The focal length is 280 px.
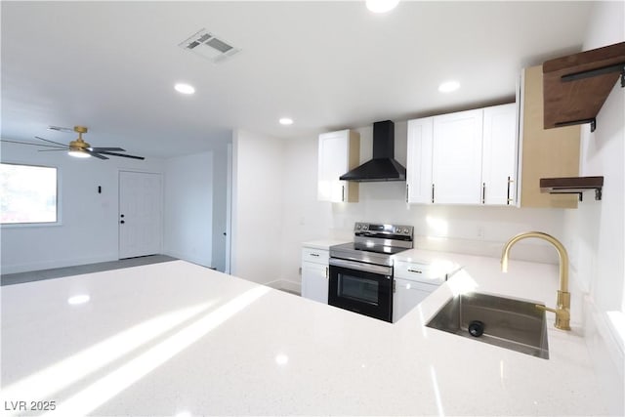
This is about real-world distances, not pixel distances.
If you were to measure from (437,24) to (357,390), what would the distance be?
1728 millimetres

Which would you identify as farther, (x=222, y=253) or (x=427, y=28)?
(x=222, y=253)

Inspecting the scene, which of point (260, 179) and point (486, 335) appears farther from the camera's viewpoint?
point (260, 179)

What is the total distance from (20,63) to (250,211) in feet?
8.28

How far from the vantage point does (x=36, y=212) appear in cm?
524

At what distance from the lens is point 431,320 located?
1.16 m

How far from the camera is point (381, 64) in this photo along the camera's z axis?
76.3 inches

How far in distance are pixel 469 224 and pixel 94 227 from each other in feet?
22.7

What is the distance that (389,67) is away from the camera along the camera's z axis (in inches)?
77.9

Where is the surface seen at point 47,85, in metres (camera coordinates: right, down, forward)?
(-2.22, -1.03, 2.36)

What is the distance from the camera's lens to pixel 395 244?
326 centimetres

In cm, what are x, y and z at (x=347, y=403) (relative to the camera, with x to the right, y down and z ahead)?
(8, 44, 64)

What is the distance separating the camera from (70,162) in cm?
557

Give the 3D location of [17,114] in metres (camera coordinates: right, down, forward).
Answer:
(-3.39, -1.08, 3.23)

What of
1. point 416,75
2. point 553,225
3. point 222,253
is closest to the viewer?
point 416,75

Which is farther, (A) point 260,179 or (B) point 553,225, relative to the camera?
(A) point 260,179

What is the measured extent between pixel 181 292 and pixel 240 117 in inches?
92.7

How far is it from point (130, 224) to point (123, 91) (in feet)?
16.3

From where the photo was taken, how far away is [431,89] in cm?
233

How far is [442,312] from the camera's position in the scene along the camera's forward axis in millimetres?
1317

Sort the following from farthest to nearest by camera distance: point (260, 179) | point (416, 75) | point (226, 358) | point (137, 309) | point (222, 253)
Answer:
point (222, 253) → point (260, 179) → point (416, 75) → point (137, 309) → point (226, 358)

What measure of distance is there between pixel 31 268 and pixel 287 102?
233 inches

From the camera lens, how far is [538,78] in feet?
5.75
